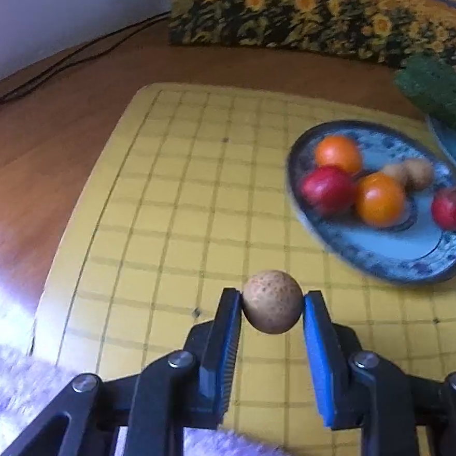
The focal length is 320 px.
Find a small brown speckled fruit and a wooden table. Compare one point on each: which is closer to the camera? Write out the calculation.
Small brown speckled fruit: pixel (272, 301), depth ≈ 10.9 cm
Wooden table: pixel (23, 154), depth ≈ 20.5 cm
Comparison: 10.9 < 20.5
Closer: small brown speckled fruit
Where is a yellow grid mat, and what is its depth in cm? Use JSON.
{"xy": [189, 200], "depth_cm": 19.7}
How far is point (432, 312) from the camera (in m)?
0.171
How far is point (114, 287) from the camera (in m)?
0.155
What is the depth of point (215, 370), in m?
0.073
